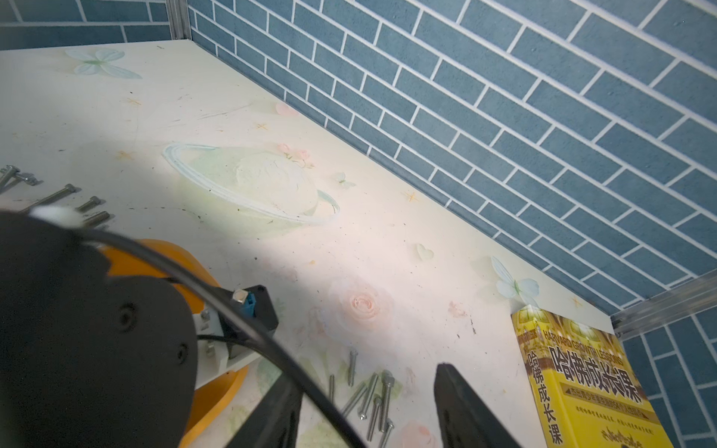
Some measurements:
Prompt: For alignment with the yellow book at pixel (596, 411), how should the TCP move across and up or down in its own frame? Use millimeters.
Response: 294 mm right, then 242 mm down

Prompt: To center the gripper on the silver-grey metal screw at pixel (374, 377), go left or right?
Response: right

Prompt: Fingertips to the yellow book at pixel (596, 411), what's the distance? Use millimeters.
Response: 403 mm

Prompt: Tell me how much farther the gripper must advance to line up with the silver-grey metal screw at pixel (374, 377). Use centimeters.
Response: 12.8 cm

